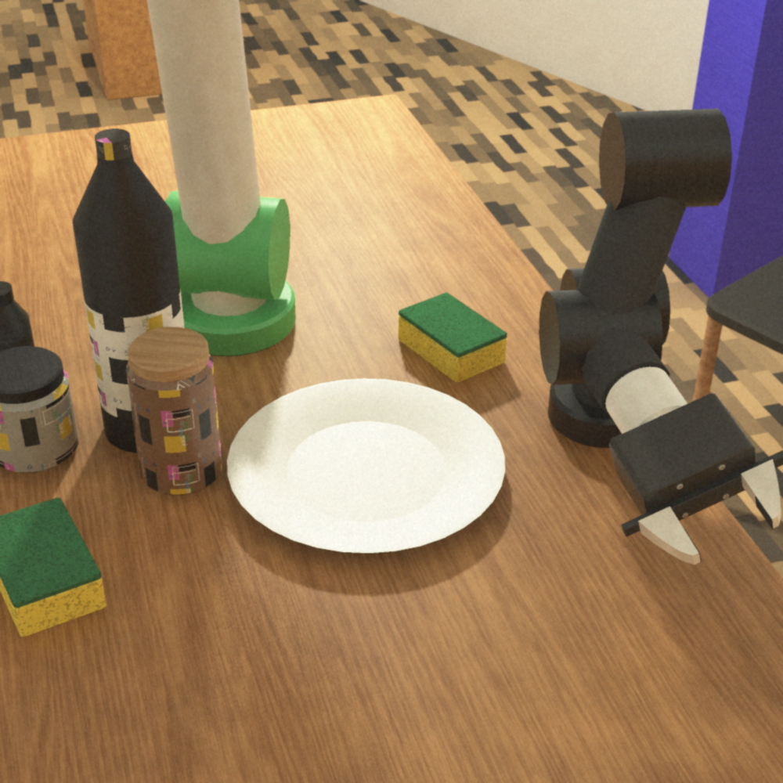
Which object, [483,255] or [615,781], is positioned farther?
[483,255]

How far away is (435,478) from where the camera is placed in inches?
47.00

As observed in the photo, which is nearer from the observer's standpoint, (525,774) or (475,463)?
(525,774)

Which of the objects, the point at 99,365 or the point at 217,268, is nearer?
the point at 99,365

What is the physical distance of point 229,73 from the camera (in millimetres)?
1183

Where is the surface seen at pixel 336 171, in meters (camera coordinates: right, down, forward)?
(-0.076, -0.301, 1.736)

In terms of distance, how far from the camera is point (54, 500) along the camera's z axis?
1.11m

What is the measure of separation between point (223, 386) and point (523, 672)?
0.48 metres

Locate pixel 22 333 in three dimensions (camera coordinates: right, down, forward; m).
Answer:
(-0.367, -0.058, 1.257)

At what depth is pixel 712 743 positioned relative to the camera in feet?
3.11

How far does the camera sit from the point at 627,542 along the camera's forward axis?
1129mm

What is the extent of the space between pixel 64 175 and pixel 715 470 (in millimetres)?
1098

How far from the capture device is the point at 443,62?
446.3cm

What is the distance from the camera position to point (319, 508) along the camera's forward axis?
1.16 m

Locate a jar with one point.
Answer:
[34, 410]

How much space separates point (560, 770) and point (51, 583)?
0.43 meters

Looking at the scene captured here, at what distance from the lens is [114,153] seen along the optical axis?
1075 mm

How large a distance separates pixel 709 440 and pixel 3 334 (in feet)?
2.28
